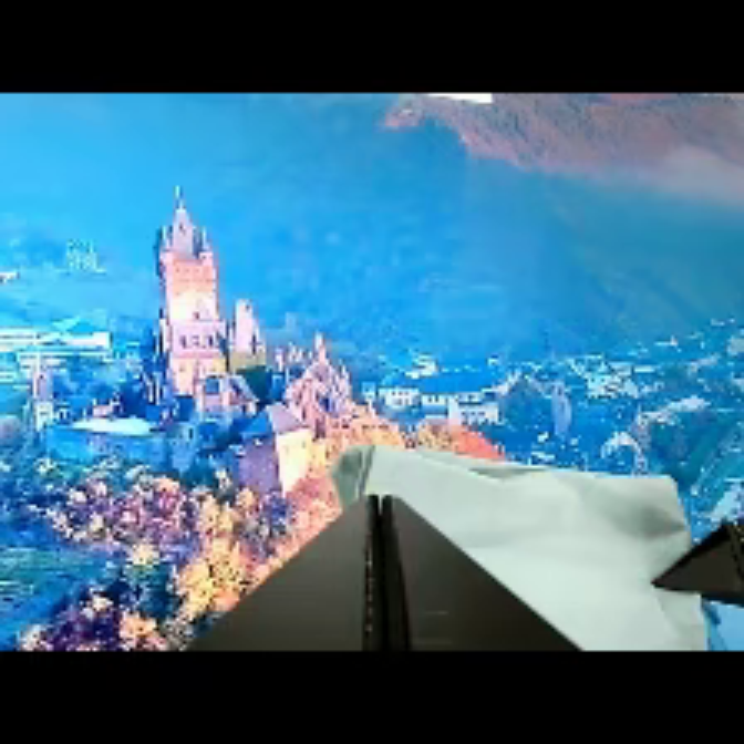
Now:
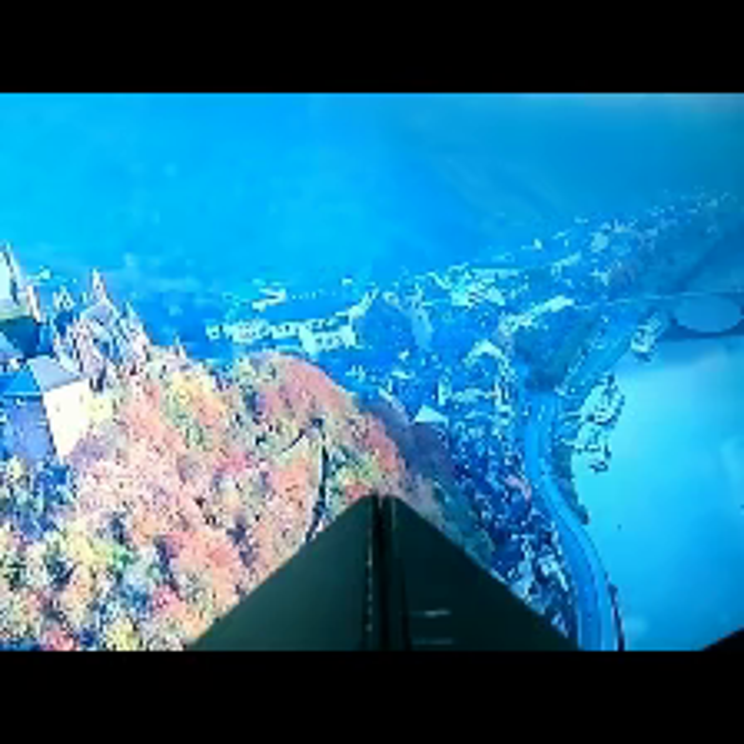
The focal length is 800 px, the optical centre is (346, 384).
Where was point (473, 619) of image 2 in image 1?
on the gripper
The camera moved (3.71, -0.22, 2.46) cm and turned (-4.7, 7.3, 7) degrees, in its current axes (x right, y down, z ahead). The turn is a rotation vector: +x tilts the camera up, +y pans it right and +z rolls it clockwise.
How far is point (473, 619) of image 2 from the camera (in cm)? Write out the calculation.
In image 1: it moves with the camera, so can't triangulate
Depth by eye ≈ 12.0 cm
